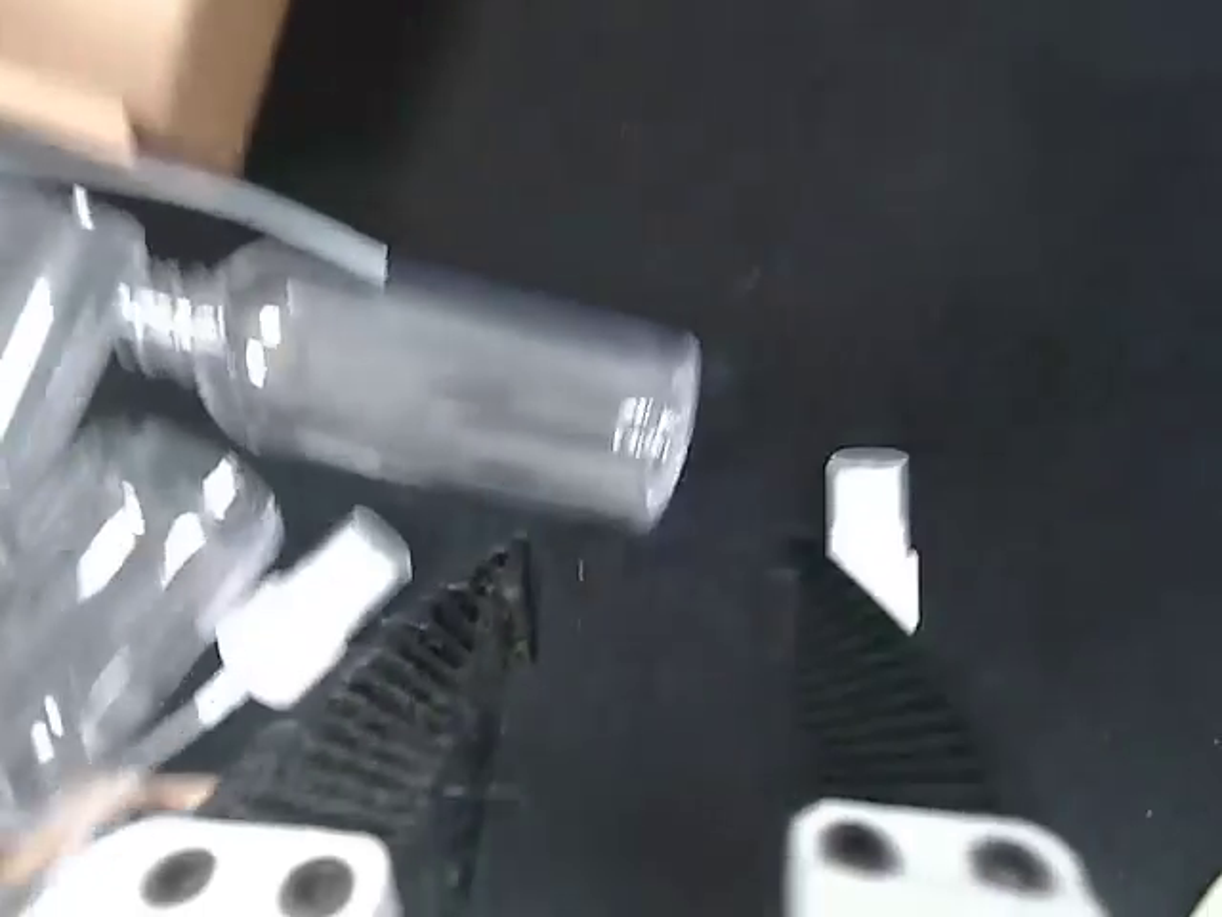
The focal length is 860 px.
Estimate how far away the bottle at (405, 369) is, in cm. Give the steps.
Physical size ≈ 4.9 cm
Edge pixels: (385, 477), (425, 269)
Size in the image = √((425 − 385)² + (477 − 269)²) = 212 px
Distance = focal length × physical size ÷ size in the image = 860 × 4.9 ÷ 212 = 19.9 cm
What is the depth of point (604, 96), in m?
0.196
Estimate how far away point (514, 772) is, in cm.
22.6
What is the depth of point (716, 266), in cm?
20.7
